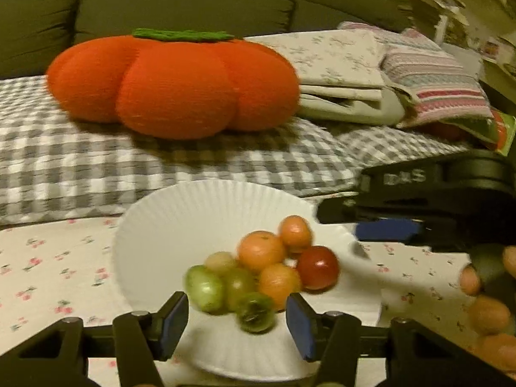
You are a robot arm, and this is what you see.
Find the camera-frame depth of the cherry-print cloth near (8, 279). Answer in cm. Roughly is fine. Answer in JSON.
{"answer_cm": 22}
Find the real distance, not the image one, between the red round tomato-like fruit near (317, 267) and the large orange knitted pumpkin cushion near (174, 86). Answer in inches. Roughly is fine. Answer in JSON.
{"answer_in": 8}
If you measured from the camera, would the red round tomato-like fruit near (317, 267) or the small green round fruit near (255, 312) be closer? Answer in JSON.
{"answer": "small green round fruit"}
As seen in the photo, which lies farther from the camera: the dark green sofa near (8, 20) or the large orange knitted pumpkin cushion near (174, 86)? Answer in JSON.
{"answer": "dark green sofa"}
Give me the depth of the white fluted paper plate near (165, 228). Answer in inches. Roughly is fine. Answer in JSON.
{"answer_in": 10}
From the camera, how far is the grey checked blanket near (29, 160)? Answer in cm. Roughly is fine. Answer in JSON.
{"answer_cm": 27}
